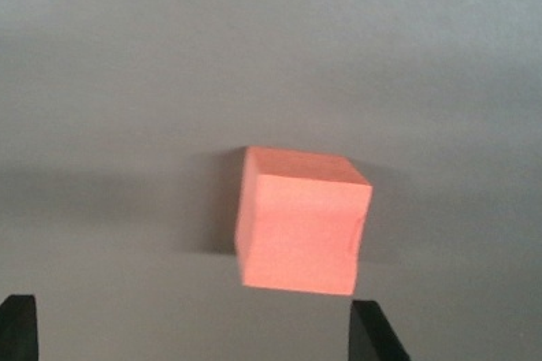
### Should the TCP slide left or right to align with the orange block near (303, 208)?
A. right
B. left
A

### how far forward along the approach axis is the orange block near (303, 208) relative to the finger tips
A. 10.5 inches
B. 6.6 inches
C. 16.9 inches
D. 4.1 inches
D

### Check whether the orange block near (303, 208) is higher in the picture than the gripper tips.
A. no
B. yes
B

